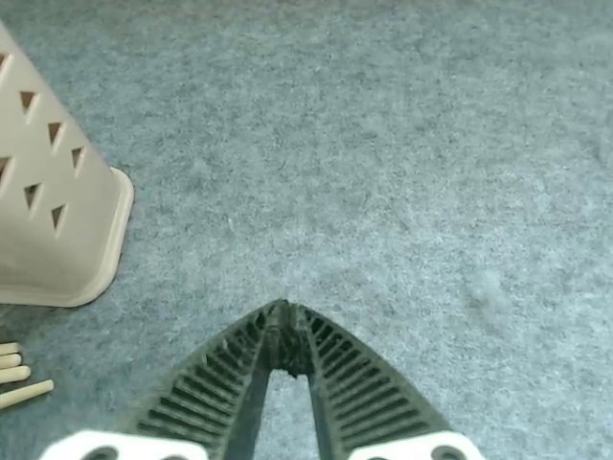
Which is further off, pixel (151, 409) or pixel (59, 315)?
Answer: pixel (59, 315)
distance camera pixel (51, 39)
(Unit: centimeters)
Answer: 26.5
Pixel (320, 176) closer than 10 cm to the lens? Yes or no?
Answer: no
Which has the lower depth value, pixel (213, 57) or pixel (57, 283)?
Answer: pixel (57, 283)
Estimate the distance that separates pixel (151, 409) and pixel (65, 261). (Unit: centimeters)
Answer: 11.6
